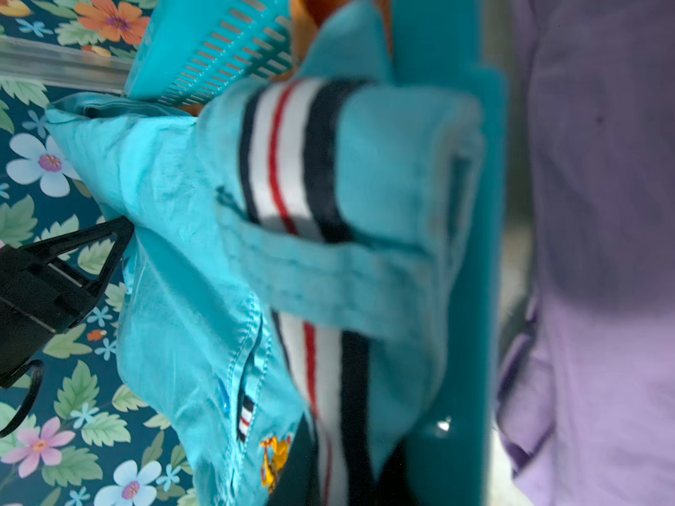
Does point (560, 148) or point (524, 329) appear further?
point (524, 329)

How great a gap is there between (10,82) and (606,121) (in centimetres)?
59.2

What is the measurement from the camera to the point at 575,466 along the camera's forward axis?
0.115 m

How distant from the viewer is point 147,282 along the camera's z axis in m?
0.229

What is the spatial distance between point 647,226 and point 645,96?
1.50 inches

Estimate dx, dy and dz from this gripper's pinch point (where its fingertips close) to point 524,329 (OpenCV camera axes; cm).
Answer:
(8.2, -1.8, 3.6)

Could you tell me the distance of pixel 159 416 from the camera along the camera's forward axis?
1.591ft

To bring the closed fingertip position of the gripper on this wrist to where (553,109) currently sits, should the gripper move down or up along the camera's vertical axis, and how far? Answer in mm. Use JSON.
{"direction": "up", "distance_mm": 99}

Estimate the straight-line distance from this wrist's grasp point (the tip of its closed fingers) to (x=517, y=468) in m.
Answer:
0.105

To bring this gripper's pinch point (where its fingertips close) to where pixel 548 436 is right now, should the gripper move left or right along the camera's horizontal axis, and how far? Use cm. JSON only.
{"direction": "right", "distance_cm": 8.9}

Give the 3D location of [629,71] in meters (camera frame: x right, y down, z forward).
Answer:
(0.092, -0.053, 0.093)

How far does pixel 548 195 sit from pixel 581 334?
49mm

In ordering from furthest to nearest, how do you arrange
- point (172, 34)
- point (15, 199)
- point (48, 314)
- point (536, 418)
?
point (15, 199), point (48, 314), point (172, 34), point (536, 418)

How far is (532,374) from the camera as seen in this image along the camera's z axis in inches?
4.94

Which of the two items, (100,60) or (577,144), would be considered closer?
(577,144)

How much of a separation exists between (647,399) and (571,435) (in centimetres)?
2.8

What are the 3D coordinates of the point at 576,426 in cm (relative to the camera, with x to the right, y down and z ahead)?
(9.0, 6.1, 11.1)

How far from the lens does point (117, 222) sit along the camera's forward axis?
0.236 metres

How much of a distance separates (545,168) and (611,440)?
95 mm

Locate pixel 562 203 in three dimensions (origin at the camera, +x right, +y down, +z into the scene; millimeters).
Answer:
(84, -17, 110)

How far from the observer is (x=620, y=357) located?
0.331 ft

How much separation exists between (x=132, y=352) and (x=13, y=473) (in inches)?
13.73

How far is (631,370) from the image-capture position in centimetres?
10.0

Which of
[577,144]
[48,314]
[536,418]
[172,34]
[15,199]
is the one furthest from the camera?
[15,199]

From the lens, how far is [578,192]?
0.349 feet

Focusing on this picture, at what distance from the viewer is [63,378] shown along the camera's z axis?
15.89 inches

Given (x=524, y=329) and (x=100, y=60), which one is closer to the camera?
(x=524, y=329)
